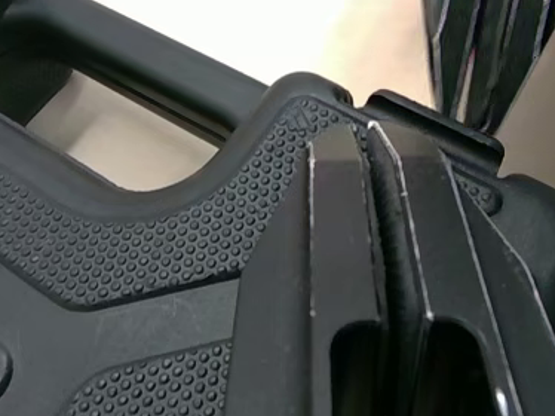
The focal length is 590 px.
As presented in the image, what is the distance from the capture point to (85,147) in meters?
0.180

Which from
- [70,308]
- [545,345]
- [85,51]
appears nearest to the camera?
[545,345]

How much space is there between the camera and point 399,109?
0.111m

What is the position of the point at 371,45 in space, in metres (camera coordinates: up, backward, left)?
(0.058, -0.203, -0.033)

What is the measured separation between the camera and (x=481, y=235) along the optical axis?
0.219ft

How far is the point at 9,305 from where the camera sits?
10.2cm

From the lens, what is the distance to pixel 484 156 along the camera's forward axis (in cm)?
10.6

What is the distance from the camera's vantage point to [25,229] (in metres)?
0.108

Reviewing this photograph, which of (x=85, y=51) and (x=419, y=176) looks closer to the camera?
(x=419, y=176)

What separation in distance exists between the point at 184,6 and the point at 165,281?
0.161 m

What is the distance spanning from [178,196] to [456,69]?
0.210 ft

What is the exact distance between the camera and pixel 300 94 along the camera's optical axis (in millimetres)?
115

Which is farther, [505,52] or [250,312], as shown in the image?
[505,52]

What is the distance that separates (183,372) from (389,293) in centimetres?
3.8

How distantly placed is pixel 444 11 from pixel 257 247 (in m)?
0.073

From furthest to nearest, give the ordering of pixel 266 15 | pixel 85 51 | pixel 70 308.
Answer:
1. pixel 266 15
2. pixel 85 51
3. pixel 70 308

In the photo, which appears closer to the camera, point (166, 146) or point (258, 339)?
point (258, 339)

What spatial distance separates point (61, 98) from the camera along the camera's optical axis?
0.191 m

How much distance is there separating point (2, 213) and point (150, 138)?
70 mm

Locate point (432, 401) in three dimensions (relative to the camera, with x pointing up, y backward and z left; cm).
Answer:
(-2.1, -6.2, -1.7)

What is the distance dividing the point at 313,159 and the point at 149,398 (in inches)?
1.67

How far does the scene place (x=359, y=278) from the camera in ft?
0.203

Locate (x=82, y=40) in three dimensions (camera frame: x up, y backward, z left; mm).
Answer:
(46, -166, 54)
